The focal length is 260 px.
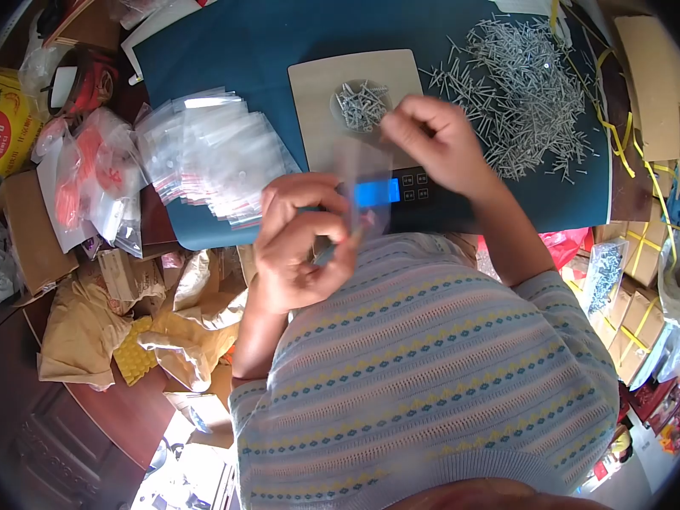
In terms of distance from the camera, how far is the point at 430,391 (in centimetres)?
15.9

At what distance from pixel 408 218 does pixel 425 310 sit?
0.783ft

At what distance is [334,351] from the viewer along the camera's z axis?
0.656 feet

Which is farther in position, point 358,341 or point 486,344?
point 358,341

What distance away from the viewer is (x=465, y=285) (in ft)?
0.654

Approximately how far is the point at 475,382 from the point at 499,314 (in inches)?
2.33

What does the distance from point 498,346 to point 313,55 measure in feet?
1.258

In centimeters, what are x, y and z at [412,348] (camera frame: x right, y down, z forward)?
(5.5, 7.0, 18.2)

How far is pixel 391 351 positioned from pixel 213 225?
316 mm

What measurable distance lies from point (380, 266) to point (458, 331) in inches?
4.42

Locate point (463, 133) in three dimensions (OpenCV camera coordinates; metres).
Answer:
(0.102, -0.099, 0.180)

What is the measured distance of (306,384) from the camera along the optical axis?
0.191m

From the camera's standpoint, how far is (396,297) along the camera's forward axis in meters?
0.210

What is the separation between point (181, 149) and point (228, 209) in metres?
0.121

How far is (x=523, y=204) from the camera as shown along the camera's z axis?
0.394 m

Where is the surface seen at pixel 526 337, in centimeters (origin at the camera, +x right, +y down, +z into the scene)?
(14.8, 6.5, 16.1)

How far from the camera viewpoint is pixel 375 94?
0.256m

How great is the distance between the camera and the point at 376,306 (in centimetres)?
21.1

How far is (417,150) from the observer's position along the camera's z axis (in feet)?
0.631
